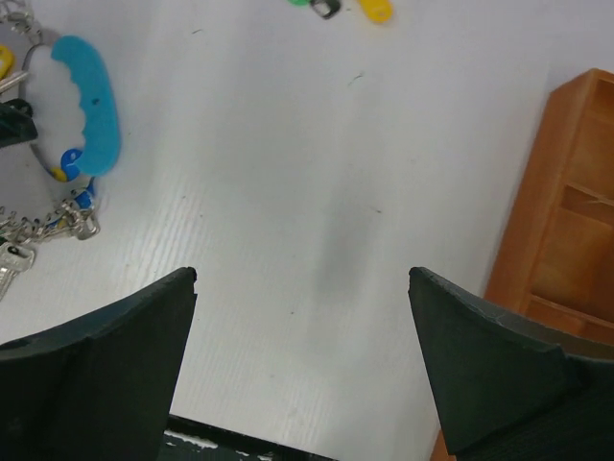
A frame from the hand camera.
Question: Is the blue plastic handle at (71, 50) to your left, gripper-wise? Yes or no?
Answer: Yes.

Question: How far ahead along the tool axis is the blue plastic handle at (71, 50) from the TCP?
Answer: 21.9 cm.

